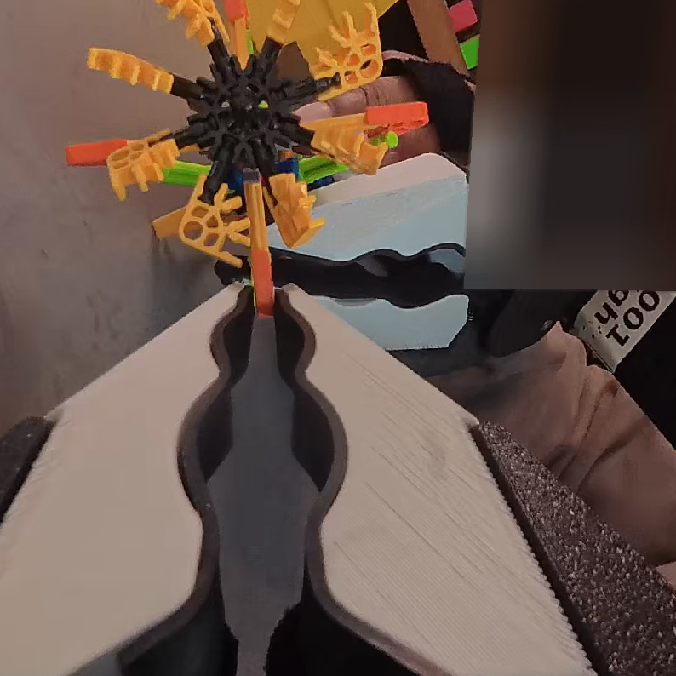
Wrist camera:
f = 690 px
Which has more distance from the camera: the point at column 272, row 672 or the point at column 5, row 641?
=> point at column 272, row 672
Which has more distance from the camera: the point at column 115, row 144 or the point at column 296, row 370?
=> point at column 115, row 144
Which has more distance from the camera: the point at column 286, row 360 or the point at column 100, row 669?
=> point at column 286, row 360
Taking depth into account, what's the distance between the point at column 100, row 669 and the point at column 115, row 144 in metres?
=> 0.113
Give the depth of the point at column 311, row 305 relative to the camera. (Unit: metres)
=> 0.126
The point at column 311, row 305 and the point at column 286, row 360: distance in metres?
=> 0.012
